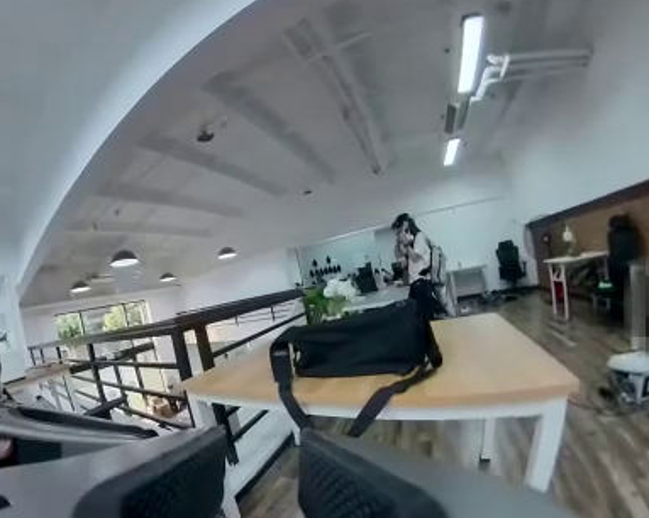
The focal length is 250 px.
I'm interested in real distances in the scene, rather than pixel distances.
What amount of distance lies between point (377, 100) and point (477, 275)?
13.424 feet

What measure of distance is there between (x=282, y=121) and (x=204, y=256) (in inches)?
176.01

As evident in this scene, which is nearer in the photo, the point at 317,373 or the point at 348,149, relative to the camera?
the point at 317,373

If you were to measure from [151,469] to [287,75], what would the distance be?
3760 millimetres

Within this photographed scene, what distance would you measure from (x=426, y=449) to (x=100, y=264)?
7.08 m

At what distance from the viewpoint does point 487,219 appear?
5564 millimetres

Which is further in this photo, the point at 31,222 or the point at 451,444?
the point at 31,222

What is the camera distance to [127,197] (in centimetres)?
372.8

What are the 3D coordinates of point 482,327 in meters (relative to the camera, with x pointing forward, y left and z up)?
(0.942, -0.622, -0.240)

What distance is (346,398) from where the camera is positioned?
567 millimetres

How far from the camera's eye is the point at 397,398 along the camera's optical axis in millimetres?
526

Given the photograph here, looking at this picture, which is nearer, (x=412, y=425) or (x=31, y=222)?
(x=412, y=425)

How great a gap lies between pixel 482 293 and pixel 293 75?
525.2cm

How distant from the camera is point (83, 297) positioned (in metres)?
4.24

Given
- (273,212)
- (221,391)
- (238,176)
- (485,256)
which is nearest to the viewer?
(221,391)

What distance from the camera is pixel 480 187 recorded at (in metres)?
5.65

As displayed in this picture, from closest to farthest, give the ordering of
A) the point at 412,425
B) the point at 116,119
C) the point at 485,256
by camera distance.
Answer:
the point at 116,119, the point at 412,425, the point at 485,256

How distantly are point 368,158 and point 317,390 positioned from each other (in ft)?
18.28

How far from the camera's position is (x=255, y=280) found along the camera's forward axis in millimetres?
6949

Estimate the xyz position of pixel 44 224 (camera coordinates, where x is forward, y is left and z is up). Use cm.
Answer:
(155.9, 260.9, 48.9)

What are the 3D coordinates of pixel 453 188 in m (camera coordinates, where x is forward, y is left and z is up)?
(5.890, -2.968, 1.640)

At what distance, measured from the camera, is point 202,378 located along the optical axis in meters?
0.85

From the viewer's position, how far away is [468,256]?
224.69 inches
